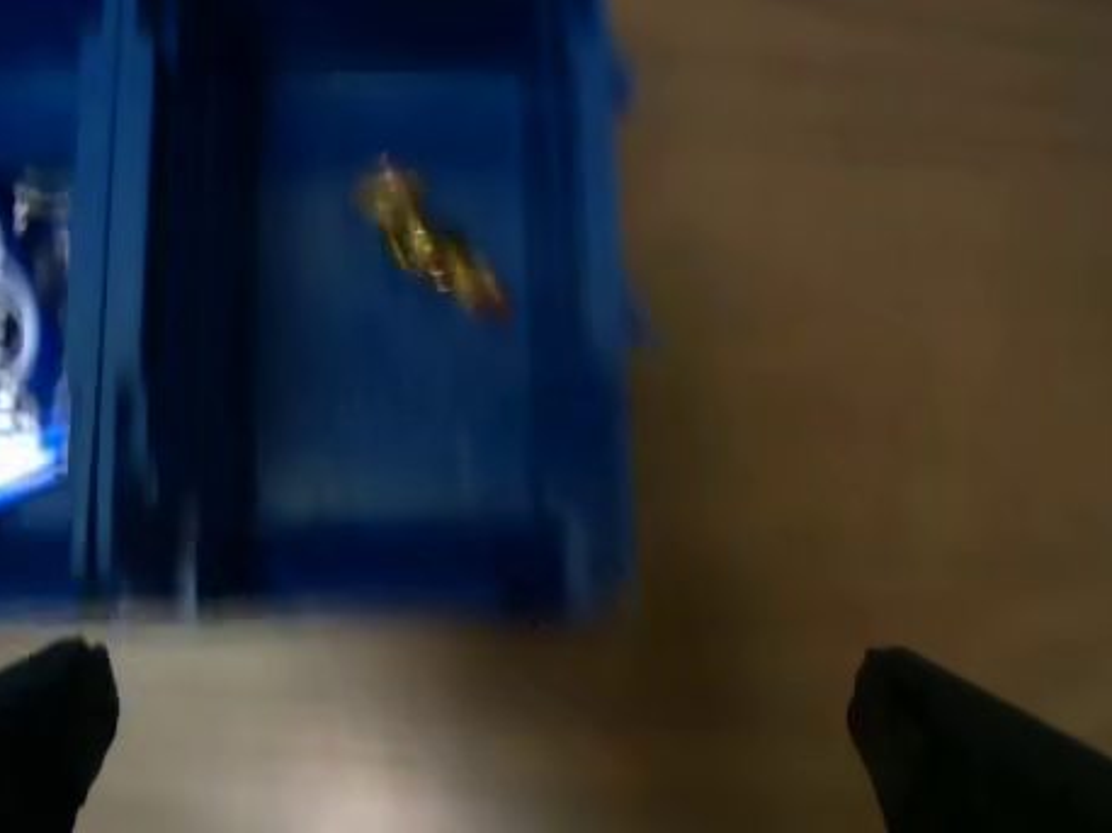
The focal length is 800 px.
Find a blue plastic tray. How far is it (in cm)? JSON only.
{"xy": [367, 435], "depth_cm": 22.6}
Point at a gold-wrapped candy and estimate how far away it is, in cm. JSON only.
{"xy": [433, 253], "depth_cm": 23.1}
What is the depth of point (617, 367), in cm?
15.3
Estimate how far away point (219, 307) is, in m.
0.194
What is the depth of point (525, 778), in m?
0.219
